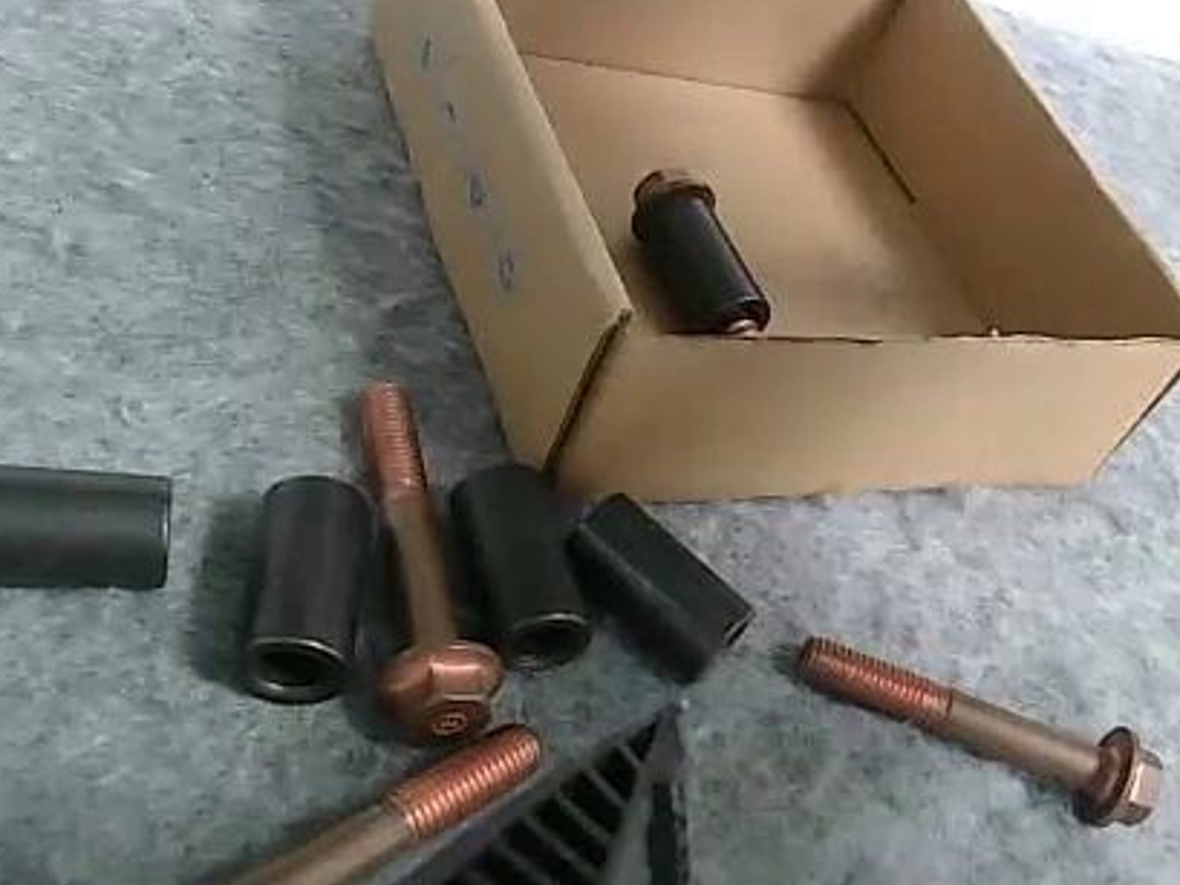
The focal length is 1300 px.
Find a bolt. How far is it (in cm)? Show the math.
Position in the image: (982, 725)
Edges: (807, 685), (1158, 792)
Size in pixels = sqrt((1158 - 807)^2 + (792 - 685)^2) = 367 px
True size: about 7.1 cm
Depth = focal length * true size / size in pixels = 1300 * 7.1 / 367 = 25.1 cm
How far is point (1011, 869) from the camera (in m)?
0.244
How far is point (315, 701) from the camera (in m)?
0.207
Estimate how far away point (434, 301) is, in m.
0.275
